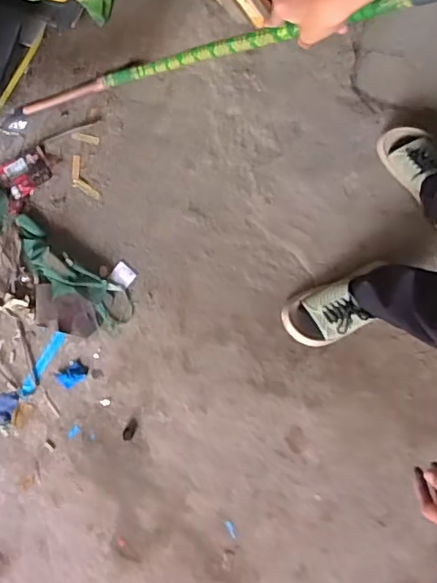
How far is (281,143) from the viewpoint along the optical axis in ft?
4.00

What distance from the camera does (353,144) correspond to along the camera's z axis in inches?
48.10

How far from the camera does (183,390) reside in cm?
115.4

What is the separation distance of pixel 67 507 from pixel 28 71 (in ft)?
2.88

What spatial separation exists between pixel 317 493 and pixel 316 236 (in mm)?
482

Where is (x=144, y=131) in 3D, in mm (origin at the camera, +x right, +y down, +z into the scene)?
(-159, -347, 1173)

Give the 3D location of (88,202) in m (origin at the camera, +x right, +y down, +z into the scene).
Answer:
(-0.271, -0.188, 1.141)

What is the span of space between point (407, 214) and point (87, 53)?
2.521ft

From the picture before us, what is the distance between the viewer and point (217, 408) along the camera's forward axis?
1.16 m

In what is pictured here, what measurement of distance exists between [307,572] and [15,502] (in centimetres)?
54.8

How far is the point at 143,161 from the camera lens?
117.2 centimetres

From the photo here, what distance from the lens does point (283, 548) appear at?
3.862 feet

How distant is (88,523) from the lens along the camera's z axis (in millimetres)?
1139

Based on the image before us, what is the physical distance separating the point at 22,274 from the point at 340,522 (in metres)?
0.76

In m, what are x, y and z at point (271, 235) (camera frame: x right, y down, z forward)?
(0.103, -0.124, 1.190)

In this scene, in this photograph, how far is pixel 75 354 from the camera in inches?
44.46

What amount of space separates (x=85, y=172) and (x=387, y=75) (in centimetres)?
68.7

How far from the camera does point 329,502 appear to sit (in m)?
1.19
